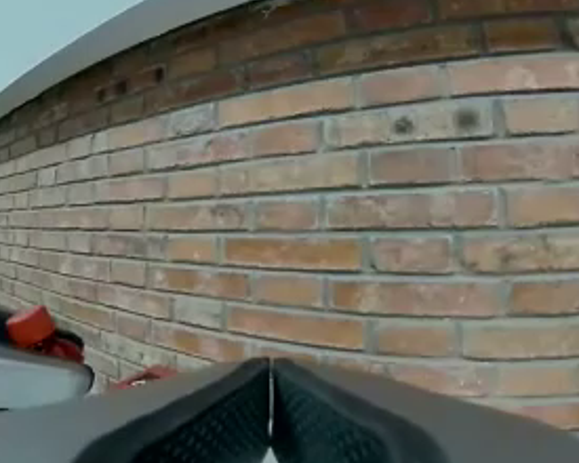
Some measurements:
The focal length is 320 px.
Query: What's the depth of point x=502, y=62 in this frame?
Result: Maybe 33.2 centimeters.
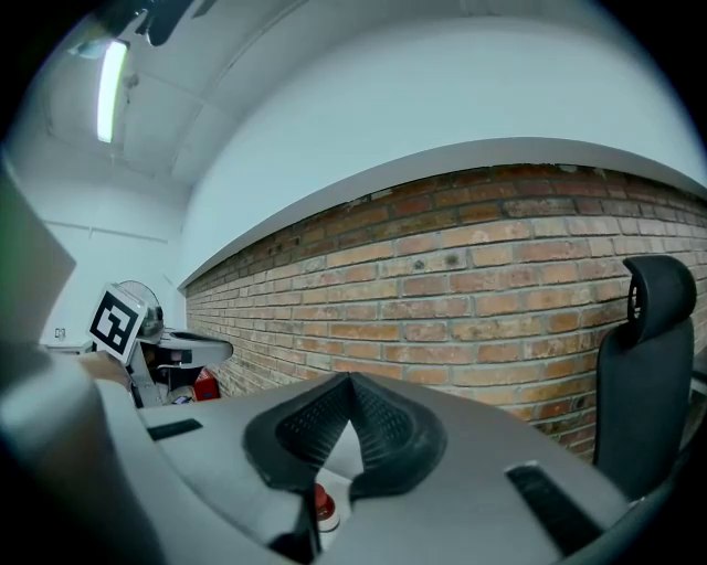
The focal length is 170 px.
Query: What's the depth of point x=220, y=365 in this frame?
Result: Maybe 95.4 centimeters.
